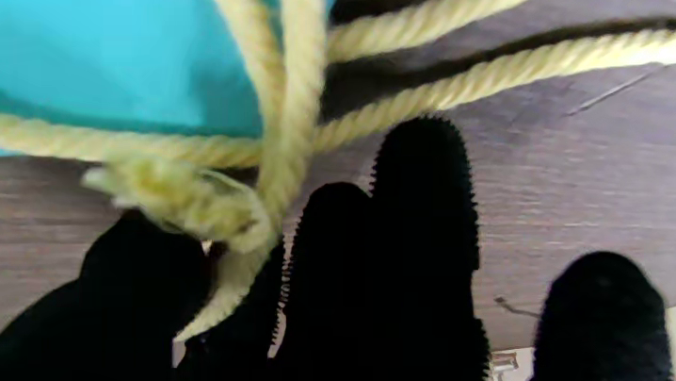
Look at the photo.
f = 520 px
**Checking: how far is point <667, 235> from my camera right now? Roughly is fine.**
23cm

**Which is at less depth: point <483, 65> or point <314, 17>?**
point <314, 17>

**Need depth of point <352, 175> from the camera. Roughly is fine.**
12cm

